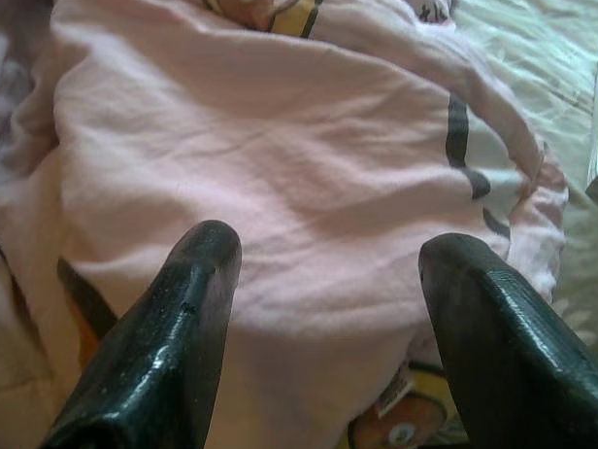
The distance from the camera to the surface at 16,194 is 0.19 m.
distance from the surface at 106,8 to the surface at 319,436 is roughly 0.23 m
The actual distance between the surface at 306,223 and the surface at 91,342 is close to 0.10 m.
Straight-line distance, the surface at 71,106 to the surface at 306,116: 0.10 m.
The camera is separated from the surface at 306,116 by 0.18 m.
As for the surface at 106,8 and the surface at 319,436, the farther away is the surface at 106,8.
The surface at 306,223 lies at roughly 0.16 m from the camera.
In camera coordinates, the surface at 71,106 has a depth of 0.17 m.
